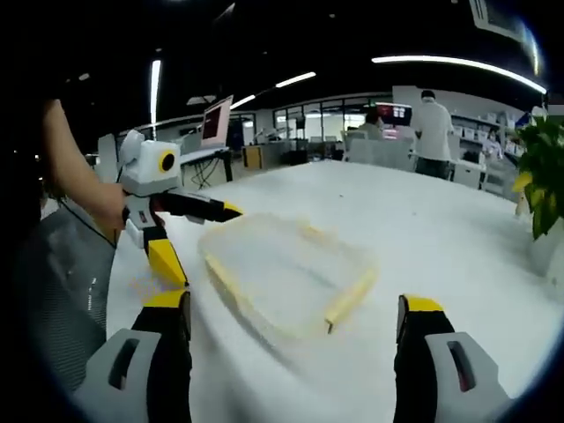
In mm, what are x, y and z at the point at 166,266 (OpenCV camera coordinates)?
(-97, 42, 122)

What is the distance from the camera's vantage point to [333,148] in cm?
479.7

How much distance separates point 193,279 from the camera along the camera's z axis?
0.778ft

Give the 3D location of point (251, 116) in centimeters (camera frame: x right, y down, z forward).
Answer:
(-126.8, -330.9, 564.0)

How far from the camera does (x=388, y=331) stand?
14.2 centimetres

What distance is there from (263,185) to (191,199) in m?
0.462

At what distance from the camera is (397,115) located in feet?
7.933

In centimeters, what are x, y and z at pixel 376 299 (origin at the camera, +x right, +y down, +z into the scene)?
(10.2, 9.9, 18.6)

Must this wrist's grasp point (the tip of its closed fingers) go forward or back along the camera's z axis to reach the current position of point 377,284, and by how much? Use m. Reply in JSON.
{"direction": "forward", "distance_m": 0.079}

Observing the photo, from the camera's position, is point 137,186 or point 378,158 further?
point 378,158

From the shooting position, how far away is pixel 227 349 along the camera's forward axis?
141 millimetres

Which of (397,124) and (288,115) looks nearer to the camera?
(397,124)

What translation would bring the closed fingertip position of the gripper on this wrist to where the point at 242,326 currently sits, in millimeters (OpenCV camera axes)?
(-60, 63, 41)

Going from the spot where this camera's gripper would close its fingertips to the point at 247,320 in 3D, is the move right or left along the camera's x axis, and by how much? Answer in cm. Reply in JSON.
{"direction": "left", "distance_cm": 5.7}

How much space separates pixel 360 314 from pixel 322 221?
23.1 cm

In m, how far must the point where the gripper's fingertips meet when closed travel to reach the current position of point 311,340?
0.070

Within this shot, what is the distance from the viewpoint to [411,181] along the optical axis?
664 mm

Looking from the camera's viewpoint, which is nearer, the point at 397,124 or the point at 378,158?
the point at 378,158

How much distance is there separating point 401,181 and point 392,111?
8.853 feet

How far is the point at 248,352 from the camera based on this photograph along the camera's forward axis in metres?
0.140

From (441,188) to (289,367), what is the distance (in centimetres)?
79.7

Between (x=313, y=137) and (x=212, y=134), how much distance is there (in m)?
5.027

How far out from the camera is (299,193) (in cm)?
56.5

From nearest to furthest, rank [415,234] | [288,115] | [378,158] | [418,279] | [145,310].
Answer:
[145,310], [418,279], [415,234], [378,158], [288,115]

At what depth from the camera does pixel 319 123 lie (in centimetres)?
540.6

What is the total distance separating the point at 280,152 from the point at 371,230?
200.27 inches

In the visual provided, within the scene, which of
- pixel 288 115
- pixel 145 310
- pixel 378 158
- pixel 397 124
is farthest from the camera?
pixel 288 115
